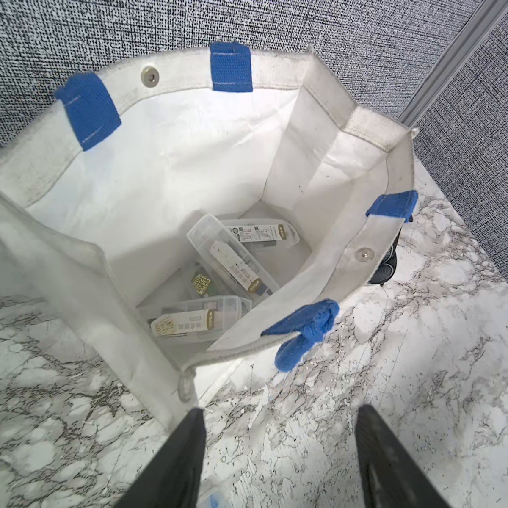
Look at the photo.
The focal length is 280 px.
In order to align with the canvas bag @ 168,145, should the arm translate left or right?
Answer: Left
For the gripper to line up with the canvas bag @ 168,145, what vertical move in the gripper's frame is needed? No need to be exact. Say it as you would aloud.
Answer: Up by five centimetres
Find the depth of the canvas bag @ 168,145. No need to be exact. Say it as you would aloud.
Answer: Twenty-eight centimetres
